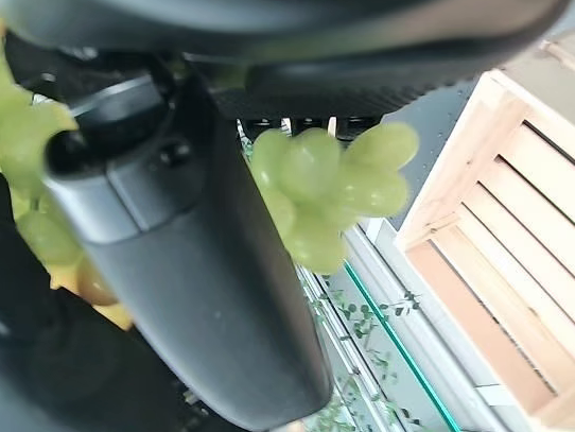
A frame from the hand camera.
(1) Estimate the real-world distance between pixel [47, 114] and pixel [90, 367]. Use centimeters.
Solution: 7.9 centimetres
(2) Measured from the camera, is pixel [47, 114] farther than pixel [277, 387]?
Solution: yep
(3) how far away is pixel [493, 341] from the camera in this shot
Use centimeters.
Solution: 56.6 centimetres
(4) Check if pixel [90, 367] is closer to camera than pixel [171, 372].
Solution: yep
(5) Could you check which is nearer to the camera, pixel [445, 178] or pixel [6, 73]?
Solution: pixel [6, 73]
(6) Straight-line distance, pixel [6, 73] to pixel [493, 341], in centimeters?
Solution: 69.1 centimetres
